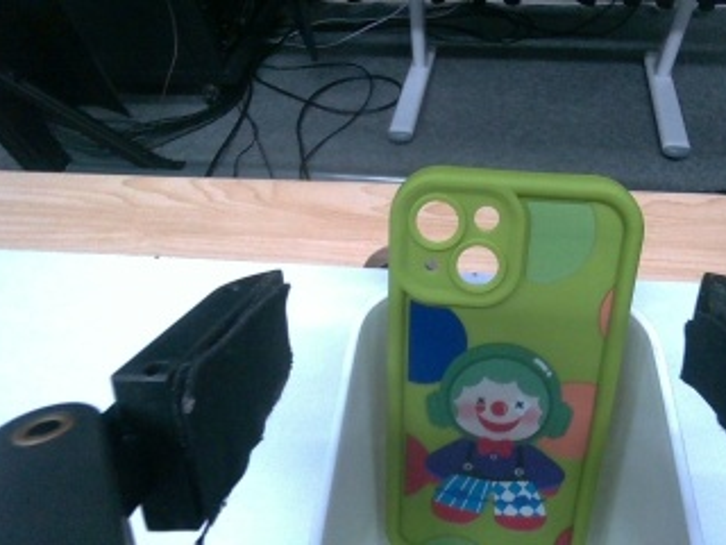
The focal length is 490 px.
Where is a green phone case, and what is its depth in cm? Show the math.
Location: (513, 341)
Endpoints: (389, 356), (620, 356)
Size in pixels = 620 - 389 = 231 px
True size ≈ 7.5 cm
Distance = focal length × true size / size in pixels = 490 × 7.5 / 231 = 15.9 cm
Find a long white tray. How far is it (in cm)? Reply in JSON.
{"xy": [663, 455], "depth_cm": 14.3}
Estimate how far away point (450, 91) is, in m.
1.55
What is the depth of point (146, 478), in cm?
6.4
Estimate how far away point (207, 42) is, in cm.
134.9
